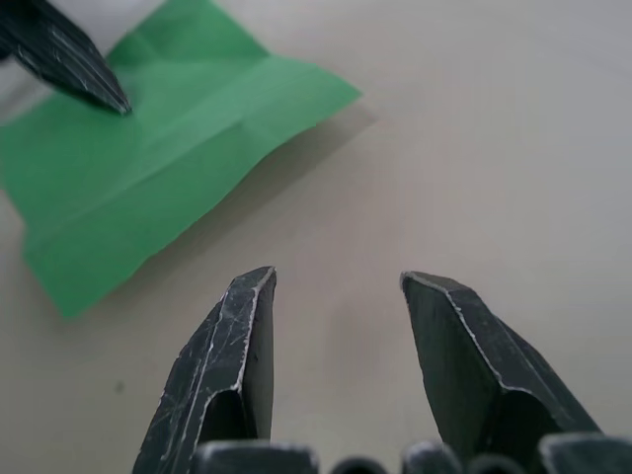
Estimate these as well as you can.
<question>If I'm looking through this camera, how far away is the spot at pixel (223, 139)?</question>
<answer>Around 16.8 centimeters</answer>
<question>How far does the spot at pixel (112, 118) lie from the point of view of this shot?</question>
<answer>Around 19.7 centimeters</answer>
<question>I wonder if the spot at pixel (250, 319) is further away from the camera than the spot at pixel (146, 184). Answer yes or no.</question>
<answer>No</answer>
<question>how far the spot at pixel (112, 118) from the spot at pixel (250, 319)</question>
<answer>Around 17.5 centimeters</answer>
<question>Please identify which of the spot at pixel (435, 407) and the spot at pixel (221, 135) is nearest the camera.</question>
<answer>The spot at pixel (435, 407)</answer>
